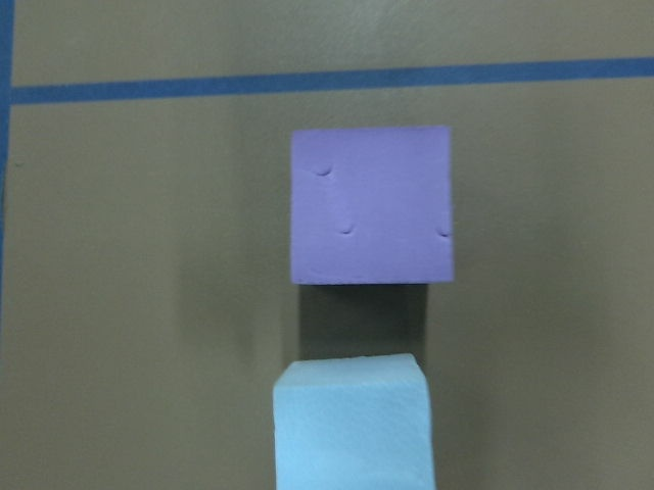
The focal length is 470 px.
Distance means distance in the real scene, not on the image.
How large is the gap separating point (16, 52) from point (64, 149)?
0.063 metres

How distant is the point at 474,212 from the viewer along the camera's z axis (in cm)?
23.8

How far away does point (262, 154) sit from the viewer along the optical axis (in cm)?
24.7

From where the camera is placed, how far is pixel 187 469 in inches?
9.40

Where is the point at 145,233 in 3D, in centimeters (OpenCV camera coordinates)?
(-9.6, -0.5, 24.8)

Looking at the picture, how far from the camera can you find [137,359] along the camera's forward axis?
9.61 inches

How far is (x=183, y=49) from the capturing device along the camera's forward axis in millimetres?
254

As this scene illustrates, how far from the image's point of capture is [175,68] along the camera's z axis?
253mm

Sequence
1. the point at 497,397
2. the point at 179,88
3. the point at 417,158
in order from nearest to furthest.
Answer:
the point at 417,158 < the point at 497,397 < the point at 179,88

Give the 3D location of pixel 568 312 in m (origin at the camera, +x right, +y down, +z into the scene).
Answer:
(0.119, 0.034, 0.232)

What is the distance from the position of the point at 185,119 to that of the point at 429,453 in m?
0.198

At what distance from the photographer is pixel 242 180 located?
247 millimetres

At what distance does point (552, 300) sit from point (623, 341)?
0.128 ft

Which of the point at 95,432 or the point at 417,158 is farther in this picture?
the point at 95,432

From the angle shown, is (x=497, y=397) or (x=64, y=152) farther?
(x=64, y=152)

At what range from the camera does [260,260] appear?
0.797 feet

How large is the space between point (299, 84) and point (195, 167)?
0.071 m

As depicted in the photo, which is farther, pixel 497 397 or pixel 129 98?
pixel 129 98

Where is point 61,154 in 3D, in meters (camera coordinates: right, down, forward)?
(-0.143, -0.048, 0.254)

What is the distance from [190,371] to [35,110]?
0.543ft

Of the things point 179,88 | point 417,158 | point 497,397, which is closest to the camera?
point 417,158

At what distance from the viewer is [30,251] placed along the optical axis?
252 mm

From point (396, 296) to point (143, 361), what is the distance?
5.31 inches
